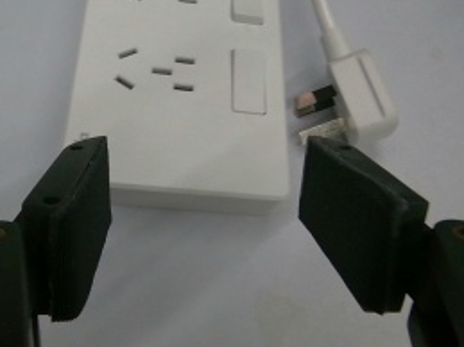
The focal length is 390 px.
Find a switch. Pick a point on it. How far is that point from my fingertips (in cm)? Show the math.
Where the fingertips would meet: pixel (216, 185), depth ≈ 11.2 cm
Switch: pixel (248, 59), depth ≈ 15.8 cm
Ahead = object depth - fingertip depth = 15.8 - 11.2 = 4.6 cm
Right of the fingertips ≈ 1.7 cm
Down from the fingertips ≈ -4.8 cm
Straight-line distance = sqrt(ahead^2 + right^2 + down^2) = sqrt(4.6^2 + 1.7^2 + (-4.8)^2) = 6.9 cm
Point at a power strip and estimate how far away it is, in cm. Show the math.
Position in the image: (180, 84)
Opposite edges: (76, 81), (282, 81)
Size in pixels = 282 - 76 = 206 px
Actual size ≈ 8.2 cm
Depth = focal length * actual size / size in pixels = 390 * 8.2 / 206 = 15.5 cm
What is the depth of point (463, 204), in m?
0.177
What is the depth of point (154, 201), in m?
0.151
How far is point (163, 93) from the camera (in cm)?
15.1
